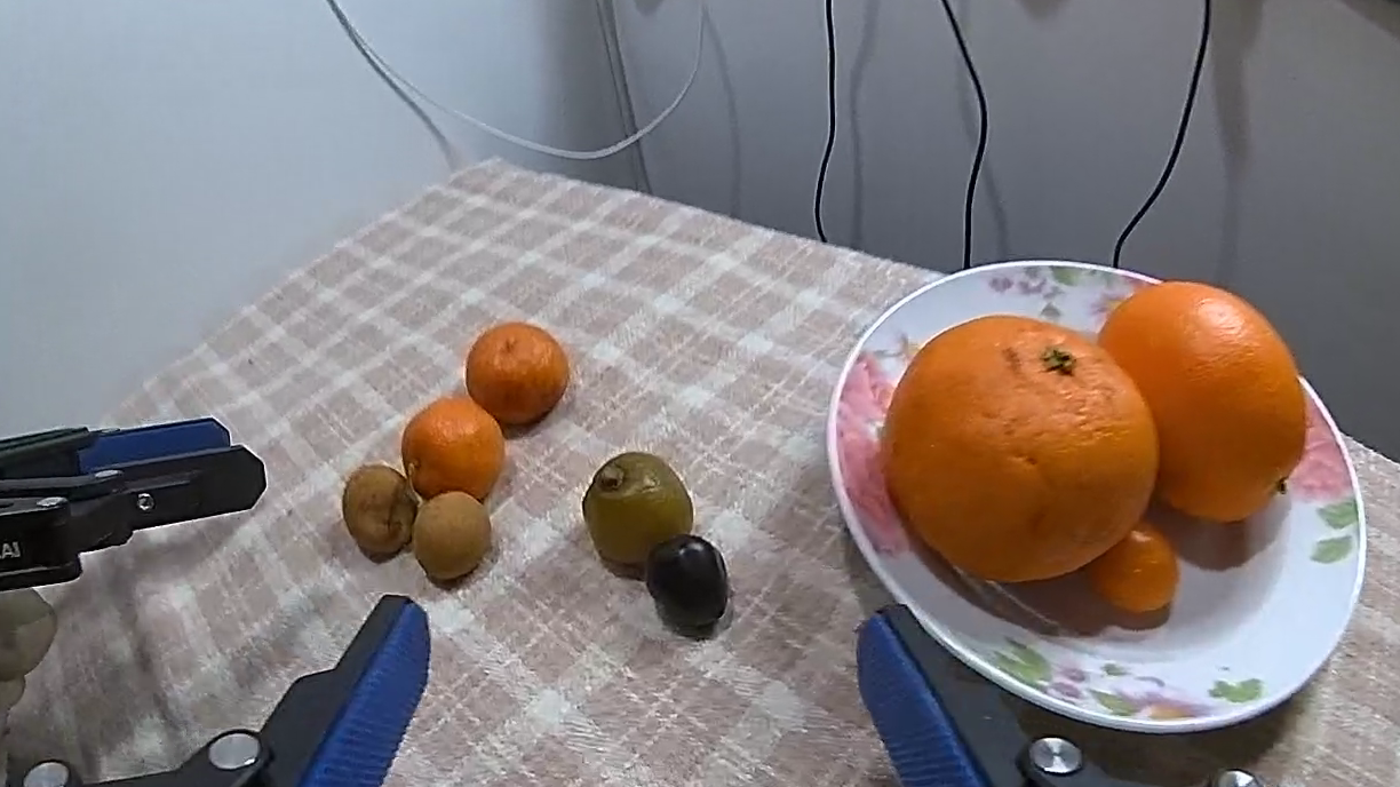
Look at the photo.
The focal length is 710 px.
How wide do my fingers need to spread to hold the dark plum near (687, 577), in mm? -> 21
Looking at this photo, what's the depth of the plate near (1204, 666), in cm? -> 12.4
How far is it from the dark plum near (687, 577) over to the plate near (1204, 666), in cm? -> 14.1
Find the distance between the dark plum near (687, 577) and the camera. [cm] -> 18.3
